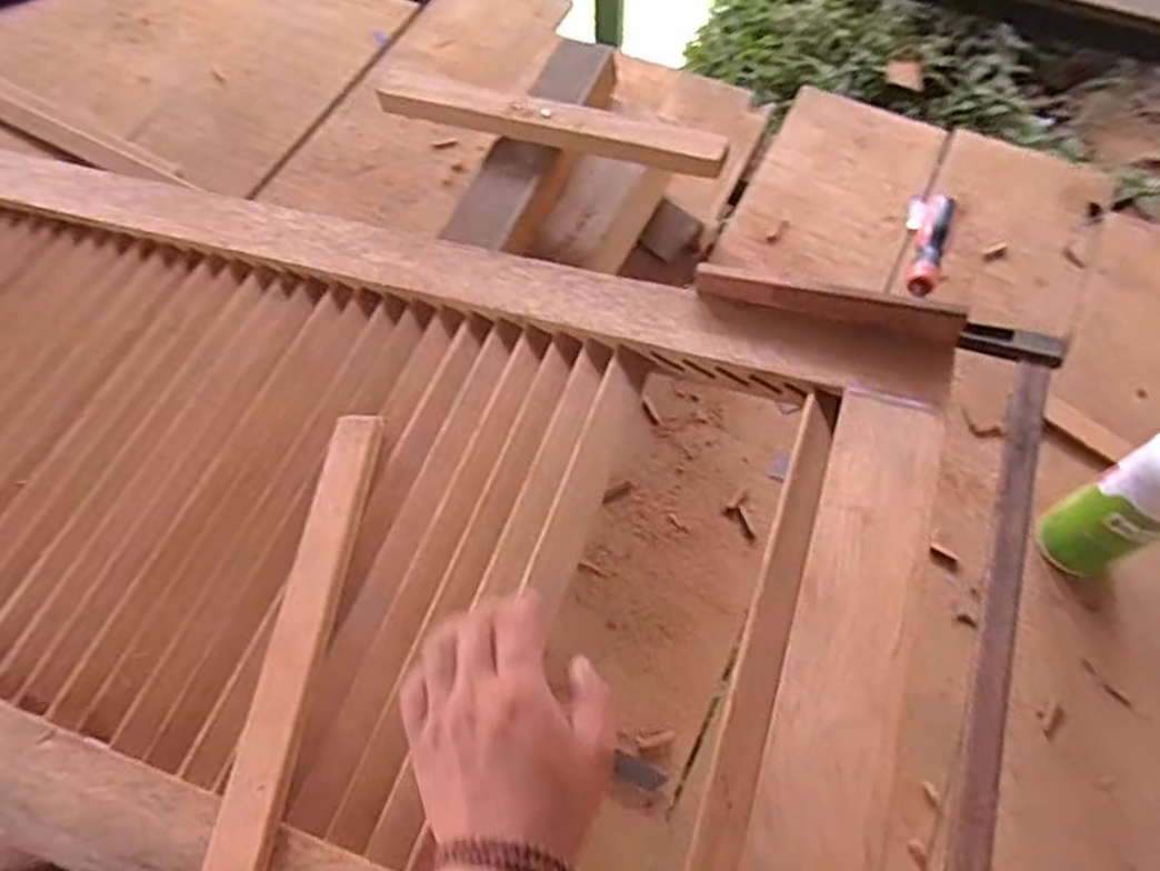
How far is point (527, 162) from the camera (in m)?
0.761
